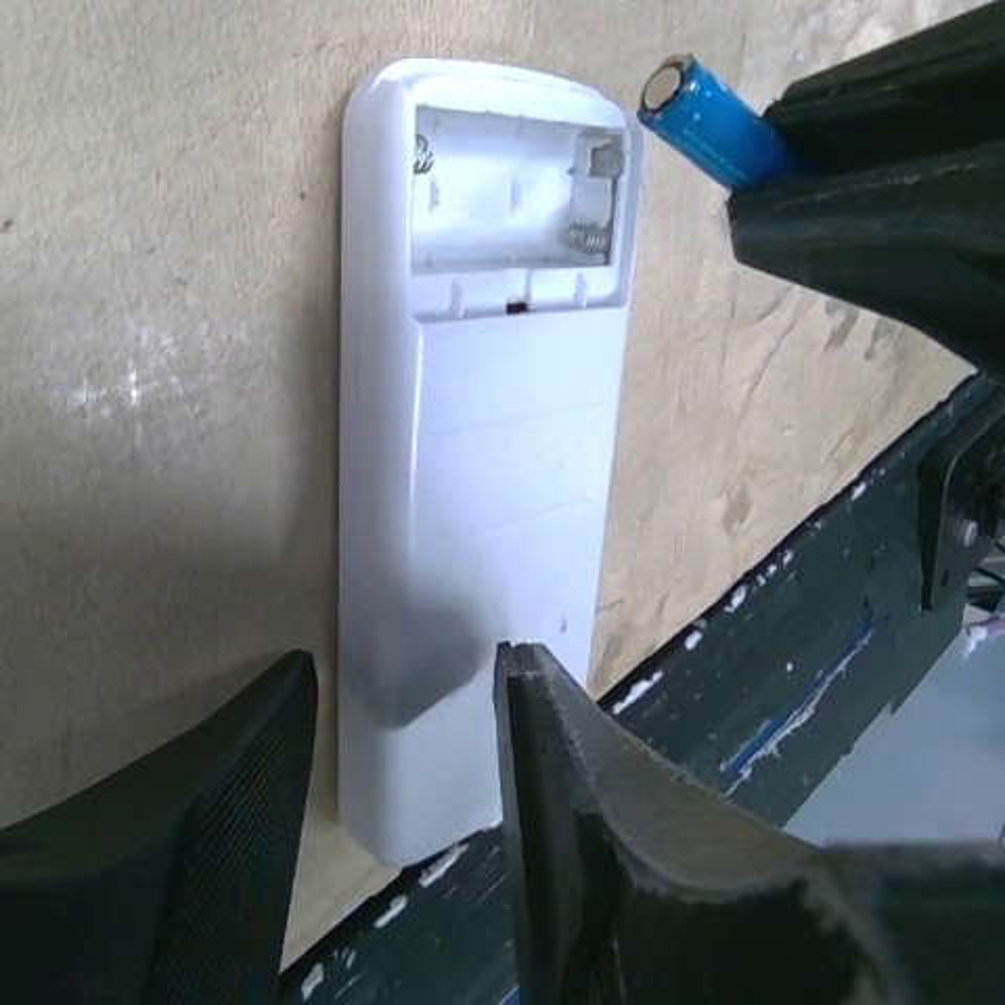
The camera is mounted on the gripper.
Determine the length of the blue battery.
Around 2.2 cm.

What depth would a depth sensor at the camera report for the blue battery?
Around 12.0 cm.

